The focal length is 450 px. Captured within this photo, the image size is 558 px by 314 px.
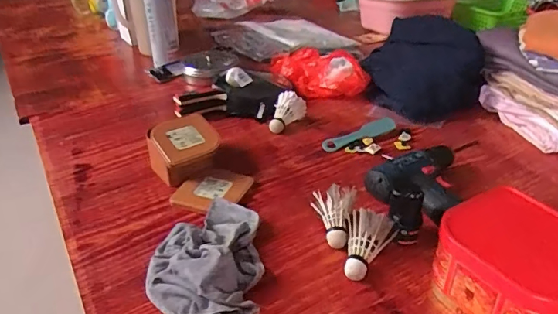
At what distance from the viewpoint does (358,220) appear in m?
0.567

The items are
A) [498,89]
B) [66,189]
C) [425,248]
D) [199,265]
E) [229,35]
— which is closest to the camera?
[199,265]

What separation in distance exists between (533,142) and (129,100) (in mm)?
818

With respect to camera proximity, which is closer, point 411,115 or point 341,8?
point 411,115

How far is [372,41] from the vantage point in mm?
1302

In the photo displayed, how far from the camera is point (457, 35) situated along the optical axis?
3.039ft

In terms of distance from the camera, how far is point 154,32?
3.679 ft

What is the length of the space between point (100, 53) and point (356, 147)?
0.817m

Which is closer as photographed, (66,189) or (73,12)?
(66,189)

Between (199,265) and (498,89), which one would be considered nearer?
(199,265)

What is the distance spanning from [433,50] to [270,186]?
0.488 meters

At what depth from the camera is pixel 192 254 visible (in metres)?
0.535

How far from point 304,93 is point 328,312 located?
56.9 centimetres

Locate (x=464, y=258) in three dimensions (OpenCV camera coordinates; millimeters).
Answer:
(194, 106, 472)

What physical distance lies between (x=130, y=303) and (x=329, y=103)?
60.0cm

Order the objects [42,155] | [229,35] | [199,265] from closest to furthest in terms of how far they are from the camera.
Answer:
[199,265] → [42,155] → [229,35]

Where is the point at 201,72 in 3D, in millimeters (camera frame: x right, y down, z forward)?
(-178, -194, 1031)

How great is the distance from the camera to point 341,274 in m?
0.556

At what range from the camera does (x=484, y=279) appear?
0.455 metres

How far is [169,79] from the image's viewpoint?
106.8 cm

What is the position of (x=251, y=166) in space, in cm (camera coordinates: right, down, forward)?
(-4.7, 1.7, 77.1)

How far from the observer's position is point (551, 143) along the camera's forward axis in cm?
78.7

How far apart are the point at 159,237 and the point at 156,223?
0.106 feet
